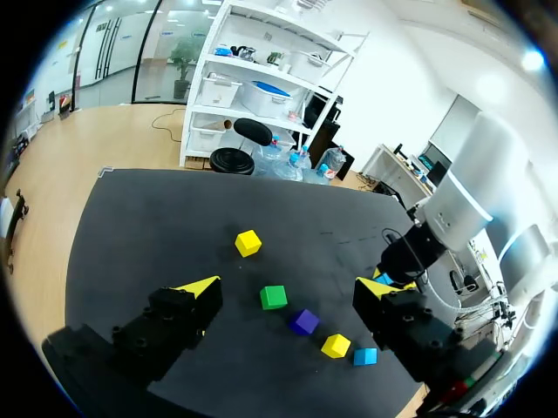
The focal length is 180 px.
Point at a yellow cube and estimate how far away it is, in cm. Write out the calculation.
Position in the image: (248, 242)
Edges: (237, 249), (258, 236)
Size in pixels = √((258 − 237)² + (249 − 236)²) = 25 px
Real size ≈ 4.1 cm
Depth = focal length × real size ÷ size in pixels = 180 × 4.1 ÷ 25 = 29.5 cm
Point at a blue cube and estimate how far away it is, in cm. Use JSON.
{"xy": [366, 356], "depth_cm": 21.4}
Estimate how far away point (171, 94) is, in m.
2.15
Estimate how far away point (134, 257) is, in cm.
20.4
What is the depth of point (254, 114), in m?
1.31
